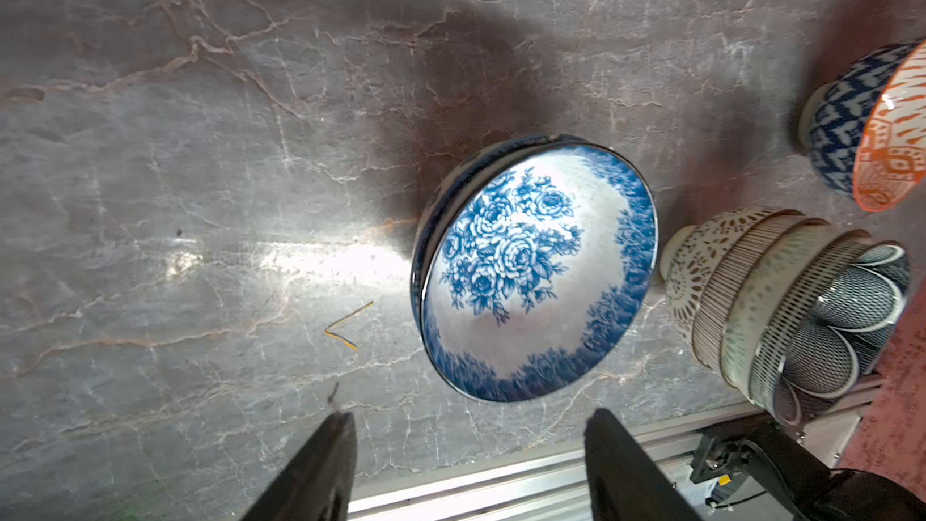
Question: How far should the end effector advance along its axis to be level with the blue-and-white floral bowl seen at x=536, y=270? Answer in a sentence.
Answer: The along-axis distance from the fingertips to the blue-and-white floral bowl seen at x=536, y=270 works out to 12.0cm.

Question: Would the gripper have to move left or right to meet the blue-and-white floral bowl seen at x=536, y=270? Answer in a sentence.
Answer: Relative to the gripper, the blue-and-white floral bowl seen at x=536, y=270 is on the right.

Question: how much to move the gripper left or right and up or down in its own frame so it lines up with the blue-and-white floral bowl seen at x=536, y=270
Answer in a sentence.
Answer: To center the blue-and-white floral bowl seen at x=536, y=270 on the tool axis, the gripper moves 3.9cm right and 3.9cm down.

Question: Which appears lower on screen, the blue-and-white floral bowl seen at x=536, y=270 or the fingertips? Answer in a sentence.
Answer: In the image, the fingertips appear lower than the blue-and-white floral bowl seen at x=536, y=270.

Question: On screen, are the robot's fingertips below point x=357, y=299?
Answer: Yes.

